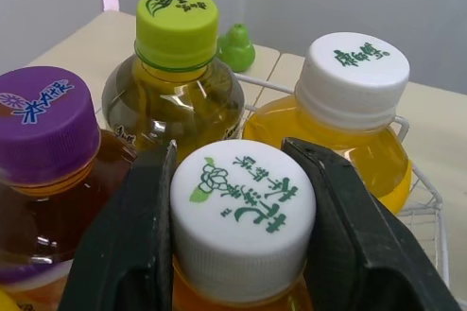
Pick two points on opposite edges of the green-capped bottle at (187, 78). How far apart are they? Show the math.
Real span: about 5.0 cm
Edges: (132, 56), (243, 100)
Span in the image = sqrt((243 - 132)^2 + (100 - 56)^2) = 119 px
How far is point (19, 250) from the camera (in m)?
0.108
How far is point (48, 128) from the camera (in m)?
0.092
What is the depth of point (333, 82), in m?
0.110
